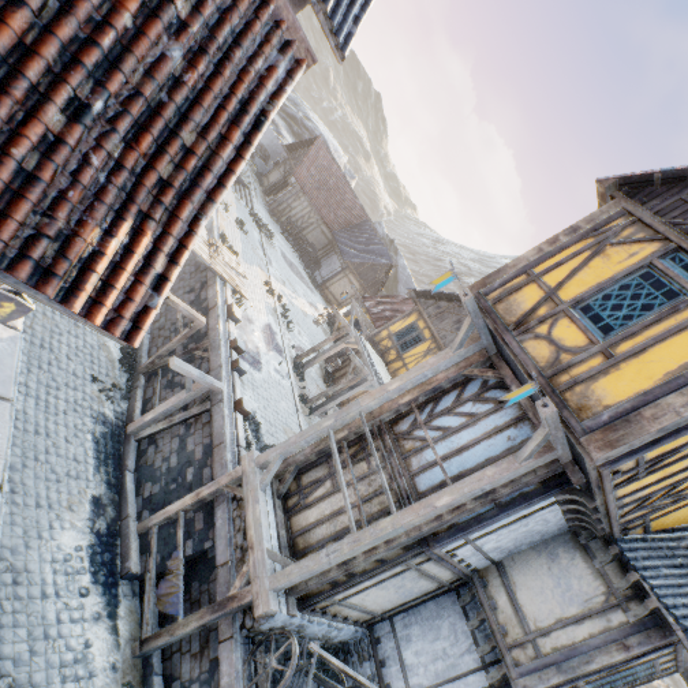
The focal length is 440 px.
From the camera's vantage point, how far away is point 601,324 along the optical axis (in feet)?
21.7

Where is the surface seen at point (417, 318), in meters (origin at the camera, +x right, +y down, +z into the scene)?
(3.81, -1.20, 22.60)

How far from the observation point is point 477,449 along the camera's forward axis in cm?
841

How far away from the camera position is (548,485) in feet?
24.0

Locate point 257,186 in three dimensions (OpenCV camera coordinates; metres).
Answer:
(-6.50, -11.79, 34.59)

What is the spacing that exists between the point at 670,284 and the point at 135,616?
11917 mm

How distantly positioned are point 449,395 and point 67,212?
7.66 m

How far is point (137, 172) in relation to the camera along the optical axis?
4236 mm

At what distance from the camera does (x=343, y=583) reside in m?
8.10

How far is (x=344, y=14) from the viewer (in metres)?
8.13

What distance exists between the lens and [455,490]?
7133mm

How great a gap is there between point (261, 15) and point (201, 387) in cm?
909

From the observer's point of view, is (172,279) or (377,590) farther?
(377,590)

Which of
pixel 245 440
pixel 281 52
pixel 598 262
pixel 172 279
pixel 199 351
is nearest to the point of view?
pixel 172 279

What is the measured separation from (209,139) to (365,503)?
714 cm

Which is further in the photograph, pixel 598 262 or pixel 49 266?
pixel 598 262

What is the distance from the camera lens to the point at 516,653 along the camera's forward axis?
7.91 meters

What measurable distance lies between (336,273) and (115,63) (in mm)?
29796

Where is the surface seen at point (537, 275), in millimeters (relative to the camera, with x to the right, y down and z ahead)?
(3436, -1187, 7754)

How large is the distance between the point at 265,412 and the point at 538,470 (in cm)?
917

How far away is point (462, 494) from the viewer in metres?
7.03

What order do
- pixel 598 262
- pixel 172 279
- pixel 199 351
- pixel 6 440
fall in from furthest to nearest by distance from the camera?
pixel 199 351, pixel 598 262, pixel 6 440, pixel 172 279

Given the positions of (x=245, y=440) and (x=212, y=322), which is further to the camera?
(x=212, y=322)
